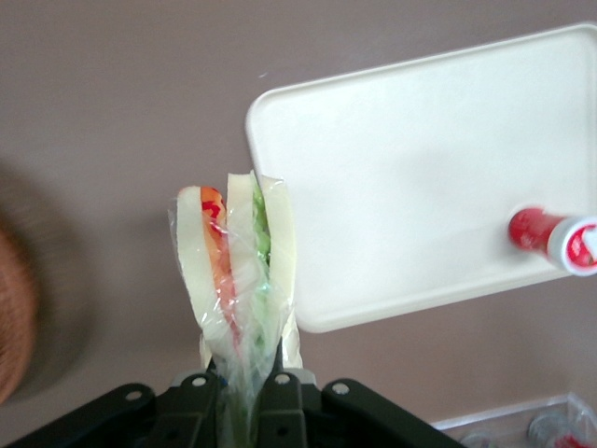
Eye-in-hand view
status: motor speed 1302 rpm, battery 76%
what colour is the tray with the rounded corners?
white

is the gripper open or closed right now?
closed on the wrapped item

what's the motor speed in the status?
1302 rpm

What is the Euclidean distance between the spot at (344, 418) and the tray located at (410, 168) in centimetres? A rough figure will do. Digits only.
33

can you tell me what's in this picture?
a black gripper holds a plastic-wrapped sandwich over a greyish-brown surface, next to a white tray with a small red and white container on it, with part of a brown woven object at the left and a clear container at the bottom right.

